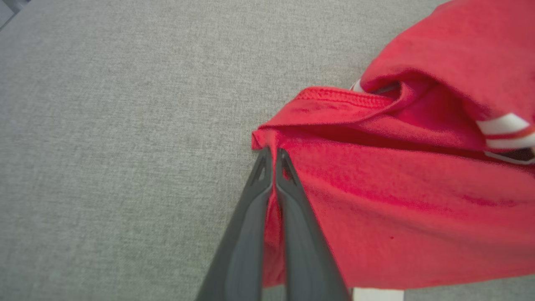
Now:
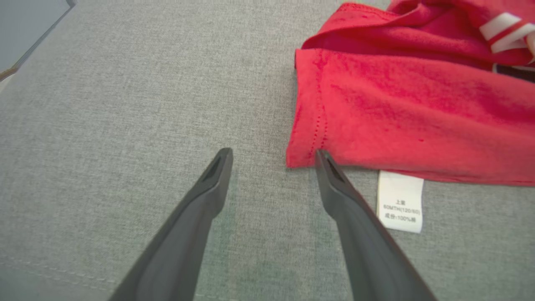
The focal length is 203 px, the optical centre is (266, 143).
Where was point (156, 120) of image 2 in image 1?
[74, 237]
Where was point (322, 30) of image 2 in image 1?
[278, 120]
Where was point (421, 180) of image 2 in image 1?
[401, 292]
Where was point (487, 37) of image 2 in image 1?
[484, 132]
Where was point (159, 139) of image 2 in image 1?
[78, 265]
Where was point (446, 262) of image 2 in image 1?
out of view
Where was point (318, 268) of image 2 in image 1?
out of view
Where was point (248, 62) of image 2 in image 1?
[194, 142]
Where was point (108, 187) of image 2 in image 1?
out of view
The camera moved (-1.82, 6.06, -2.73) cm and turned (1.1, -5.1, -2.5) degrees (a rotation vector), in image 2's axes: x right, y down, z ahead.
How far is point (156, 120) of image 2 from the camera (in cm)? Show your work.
Same point in image 1: (74, 237)
Lens distortion: too large to triangulate
Estimated depth ≈ 13.2 cm
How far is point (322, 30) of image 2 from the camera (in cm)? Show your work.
Same point in image 1: (278, 120)
Lens distortion: small
Without the rotation = (278, 120) rotated by (-1.1, 5.1, 2.5) degrees = (297, 125)
Shift in y = 125 − 30 = 95 px
Pixels from centre = 125 − 143 = -18 px
Depth = (focal length × move down − pixels from centre × move ahead) ÷ shift = (203 × 6.06 − (-18) × (-2.73)) ÷ 95 = (1230.18 − 49.14) ÷ 95 = 1181.04 ÷ 95 = 12.4 cm
